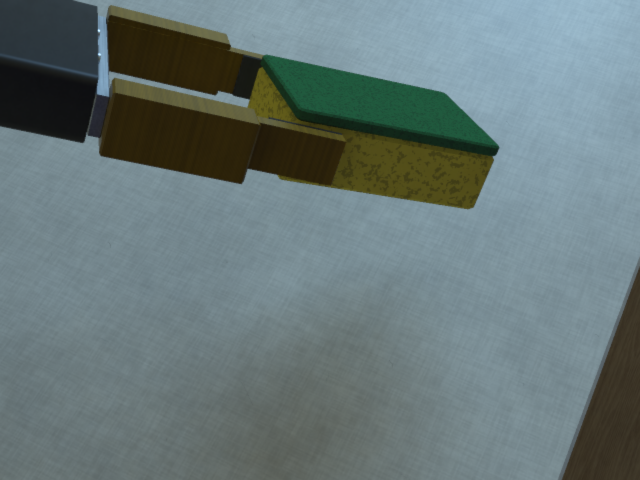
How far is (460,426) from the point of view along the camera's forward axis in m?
0.524

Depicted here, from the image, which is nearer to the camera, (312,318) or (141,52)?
(141,52)

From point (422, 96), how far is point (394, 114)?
0.163 ft

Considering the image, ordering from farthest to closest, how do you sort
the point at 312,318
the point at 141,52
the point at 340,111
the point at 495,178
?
the point at 495,178, the point at 312,318, the point at 141,52, the point at 340,111

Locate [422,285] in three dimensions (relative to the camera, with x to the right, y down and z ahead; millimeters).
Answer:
(60, 27, 570)

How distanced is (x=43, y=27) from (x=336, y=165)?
0.146m

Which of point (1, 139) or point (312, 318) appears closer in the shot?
point (312, 318)

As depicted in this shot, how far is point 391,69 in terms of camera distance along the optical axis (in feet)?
2.163

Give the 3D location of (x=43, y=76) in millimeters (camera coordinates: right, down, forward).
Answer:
(-113, -67, 397)

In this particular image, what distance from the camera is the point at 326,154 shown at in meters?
0.443

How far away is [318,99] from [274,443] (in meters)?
0.189

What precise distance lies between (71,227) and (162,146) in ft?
0.688

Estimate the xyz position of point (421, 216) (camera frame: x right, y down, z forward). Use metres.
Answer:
(0.062, -0.014, 0.596)

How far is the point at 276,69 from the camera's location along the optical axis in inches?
18.93

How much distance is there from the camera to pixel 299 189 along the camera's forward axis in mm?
610

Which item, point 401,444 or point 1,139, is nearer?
point 401,444

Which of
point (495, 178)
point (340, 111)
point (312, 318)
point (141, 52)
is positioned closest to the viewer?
point (340, 111)

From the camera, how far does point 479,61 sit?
660 mm

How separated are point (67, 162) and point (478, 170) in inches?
11.08

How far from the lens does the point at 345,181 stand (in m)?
0.468

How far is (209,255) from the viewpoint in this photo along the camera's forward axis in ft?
1.926

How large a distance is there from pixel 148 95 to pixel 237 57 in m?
0.114

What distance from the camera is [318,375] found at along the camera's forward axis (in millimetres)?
543
